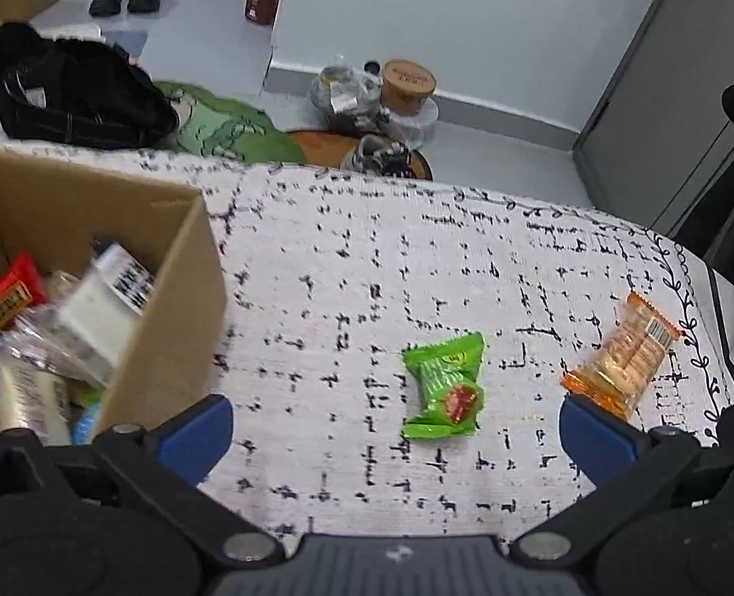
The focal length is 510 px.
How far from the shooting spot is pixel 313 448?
24.4 cm

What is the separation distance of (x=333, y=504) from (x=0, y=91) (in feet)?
3.188

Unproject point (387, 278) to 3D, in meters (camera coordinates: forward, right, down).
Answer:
(0.311, 0.012, -0.012)

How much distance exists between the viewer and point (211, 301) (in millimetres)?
227

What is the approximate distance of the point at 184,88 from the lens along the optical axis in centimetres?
115.4

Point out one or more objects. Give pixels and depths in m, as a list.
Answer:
- patterned tablecloth (403, 261): 0.327 m
- green wrapper (447, 386): 0.247 m
- cardboard box (179, 301): 0.190 m

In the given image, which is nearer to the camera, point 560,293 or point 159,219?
point 159,219

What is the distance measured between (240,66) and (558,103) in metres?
0.896

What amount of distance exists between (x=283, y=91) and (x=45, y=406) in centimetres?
119.7

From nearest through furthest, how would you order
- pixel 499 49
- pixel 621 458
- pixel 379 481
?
pixel 621 458 < pixel 379 481 < pixel 499 49

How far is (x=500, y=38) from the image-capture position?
3.695 ft

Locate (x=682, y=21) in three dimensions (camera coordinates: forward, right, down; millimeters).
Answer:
(887, 740, -653)

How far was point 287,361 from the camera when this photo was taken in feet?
0.889

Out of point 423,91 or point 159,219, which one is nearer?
point 159,219

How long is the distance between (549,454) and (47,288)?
0.302 meters

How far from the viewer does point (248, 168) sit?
0.350 m

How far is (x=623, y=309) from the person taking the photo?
331 mm

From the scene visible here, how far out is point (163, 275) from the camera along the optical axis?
17.4 cm
